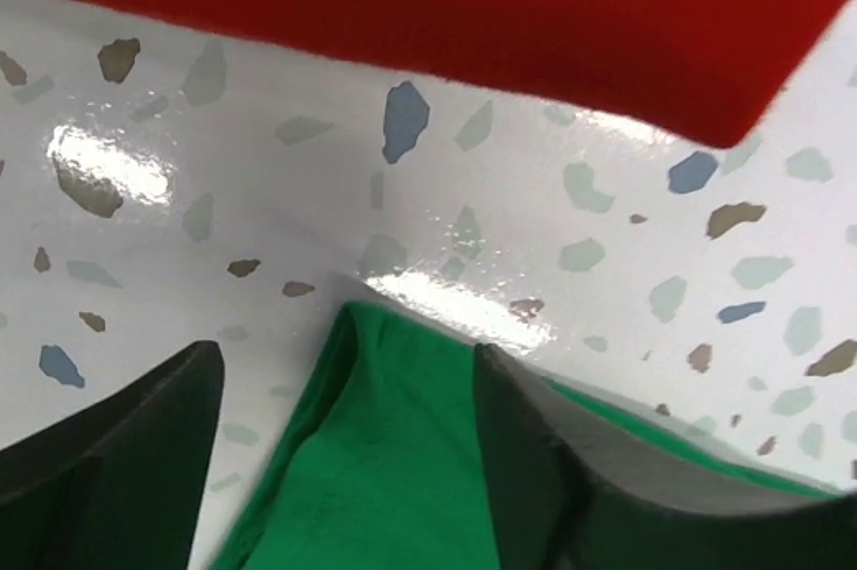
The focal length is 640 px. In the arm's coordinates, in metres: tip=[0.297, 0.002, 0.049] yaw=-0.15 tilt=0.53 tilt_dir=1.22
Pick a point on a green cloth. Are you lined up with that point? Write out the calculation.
Green cloth: pixel (361, 539)
Spot straight below the gripper: (334, 290)
Gap right in the picture ≈ 0.008 m
Gap up in the picture ≈ -0.091 m
Picture right, in the arm's axes = (cos(yaw), sin(yaw)) = (cos(-0.15), sin(-0.15)) = (0.989, -0.149)
Picture up, in the arm's axes = (-sin(yaw), cos(yaw)) = (0.149, 0.989)
Move = gap right × picture right + gap up × picture up = 0.008 × (0.989, -0.149) + (-0.091) × (0.149, 0.989) = (-0.006, -0.091) m
New position = tip + move = (0.297, 0.002) + (-0.006, -0.091) = (0.291, -0.089) m
Length of the move = √((-0.006)² + (-0.091)²) = 0.091 m
Lined up (within 0.02 m)? 0.091 ≥ 0.02, so no
